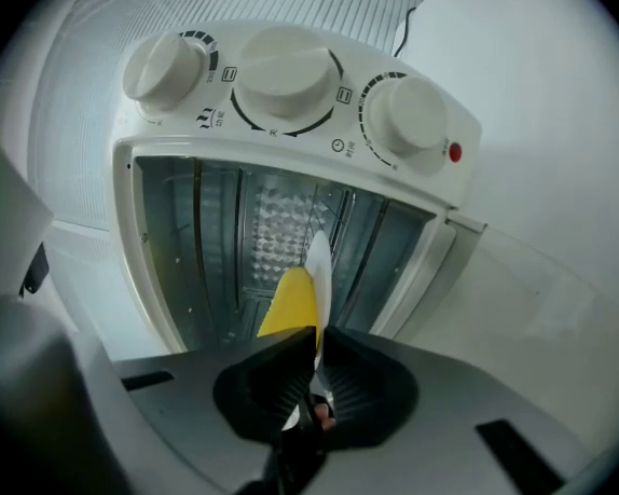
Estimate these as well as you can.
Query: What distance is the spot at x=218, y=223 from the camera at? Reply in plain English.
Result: Along the camera's viewing axis, the spot at x=218, y=223 is 12.7 inches out.
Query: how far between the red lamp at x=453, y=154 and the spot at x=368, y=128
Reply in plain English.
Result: Straight-line distance, the red lamp at x=453, y=154 to the spot at x=368, y=128: 2.5 inches.
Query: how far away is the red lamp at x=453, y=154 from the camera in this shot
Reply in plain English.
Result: Seen from the camera, the red lamp at x=453, y=154 lies at a depth of 2.9 inches.
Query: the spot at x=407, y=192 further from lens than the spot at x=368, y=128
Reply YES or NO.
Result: YES
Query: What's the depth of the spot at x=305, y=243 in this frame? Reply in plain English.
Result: In this image, the depth of the spot at x=305, y=243 is roughly 14.8 inches.
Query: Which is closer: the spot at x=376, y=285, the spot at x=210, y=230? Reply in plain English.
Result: When the spot at x=376, y=285 and the spot at x=210, y=230 are compared by distance to the camera, the closer is the spot at x=376, y=285.
